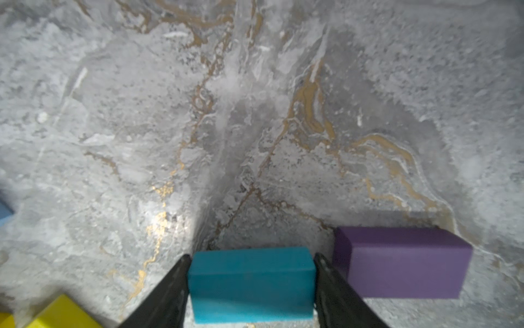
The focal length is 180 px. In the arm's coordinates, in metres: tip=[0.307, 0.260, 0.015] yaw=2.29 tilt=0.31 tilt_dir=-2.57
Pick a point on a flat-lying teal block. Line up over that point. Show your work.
Flat-lying teal block: pixel (246, 285)
Spot straight below the gripper: (255, 265)
Error right in the picture ≈ -0.004 m
Error up in the picture ≈ 0.000 m
Picture right, in the arm's axes = (cos(yaw), sin(yaw)) = (cos(2.29), sin(2.29)) = (-0.659, 0.752)
Picture up, in the arm's axes = (-sin(yaw), cos(yaw)) = (-0.752, -0.659)
Move = error right × picture right + error up × picture up = -0.004 × (-0.659, 0.752) + 0.000 × (-0.752, -0.659) = (0.003, -0.003) m
Target = tip + move = (0.307, 0.260) + (0.003, -0.003) = (0.310, 0.257) m
Length of the move = √(0.003² + (-0.003)²) = 0.004 m
Lined up to begin with (within 0.02 m)? 0.004 < 0.02, so yes
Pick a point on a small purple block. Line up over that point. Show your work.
Small purple block: pixel (392, 262)
Spot straight below the gripper: (255, 265)
Error right in the picture ≈ 0.068 m
Error up in the picture ≈ 0.004 m
Picture right, in the arm's axes = (cos(yaw), sin(yaw)) = (cos(2.29), sin(2.29)) = (-0.659, 0.752)
Picture up, in the arm's axes = (-sin(yaw), cos(yaw)) = (-0.752, -0.659)
Move = error right × picture right + error up × picture up = 0.068 × (-0.659, 0.752) + 0.004 × (-0.752, -0.659) = (-0.048, 0.049) m
Target = tip + move = (0.307, 0.260) + (-0.048, 0.049) = (0.259, 0.309) m
Length of the move = √((-0.048)² + 0.049²) = 0.069 m
Lined up to begin with (within 0.02 m)? 0.069 ≥ 0.02, so no
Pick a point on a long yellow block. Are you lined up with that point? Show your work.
Long yellow block: pixel (62, 315)
Spot straight below the gripper: (255, 265)
Error right in the picture ≈ -0.101 m
Error up in the picture ≈ -0.027 m
Picture right, in the arm's axes = (cos(yaw), sin(yaw)) = (cos(2.29), sin(2.29)) = (-0.659, 0.752)
Picture up, in the arm's axes = (-sin(yaw), cos(yaw)) = (-0.752, -0.659)
Move = error right × picture right + error up × picture up = -0.101 × (-0.659, 0.752) + (-0.027) × (-0.752, -0.659) = (0.087, -0.058) m
Target = tip + move = (0.307, 0.260) + (0.087, -0.058) = (0.394, 0.202) m
Length of the move = √(0.087² + (-0.058)²) = 0.105 m
Lined up (within 0.02 m)? 0.105 ≥ 0.02, so no
